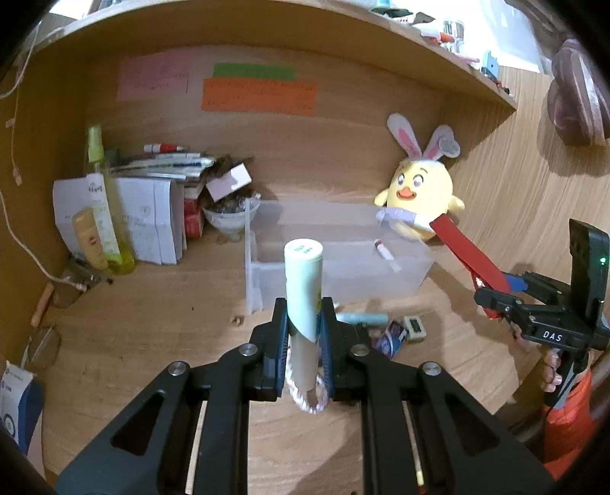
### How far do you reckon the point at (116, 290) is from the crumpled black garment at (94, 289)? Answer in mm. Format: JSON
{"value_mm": null}

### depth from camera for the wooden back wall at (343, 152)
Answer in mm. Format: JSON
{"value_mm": 463}

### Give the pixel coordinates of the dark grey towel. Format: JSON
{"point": null}

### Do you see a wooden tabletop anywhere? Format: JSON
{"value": true}

